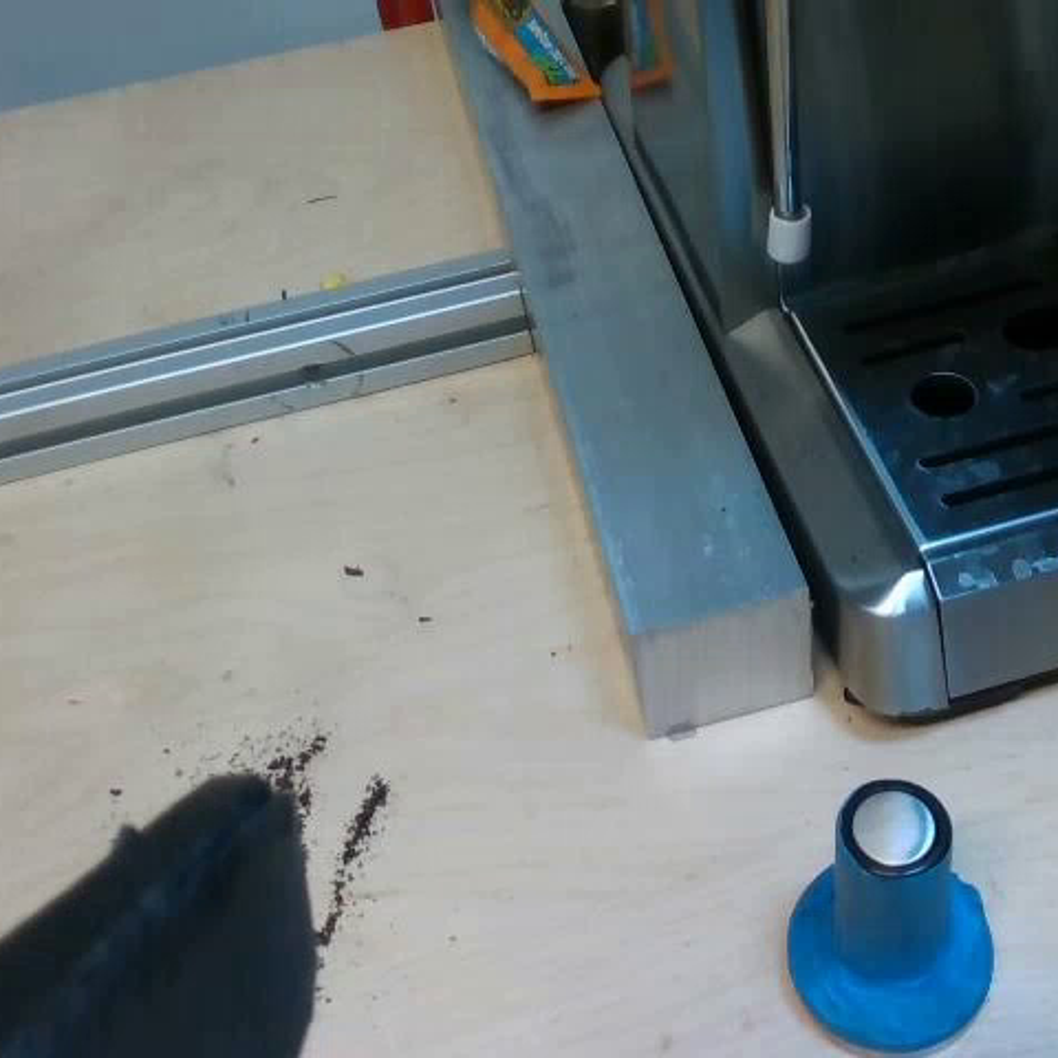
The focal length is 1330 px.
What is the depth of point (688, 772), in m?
0.38
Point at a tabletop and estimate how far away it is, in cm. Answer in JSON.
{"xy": [457, 730], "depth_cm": 40.1}
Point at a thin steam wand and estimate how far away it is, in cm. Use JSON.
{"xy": [783, 133], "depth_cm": 37.7}
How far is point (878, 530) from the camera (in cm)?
36.5
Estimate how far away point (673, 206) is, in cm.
47.0
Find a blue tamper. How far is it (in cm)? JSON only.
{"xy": [891, 926], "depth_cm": 29.9}
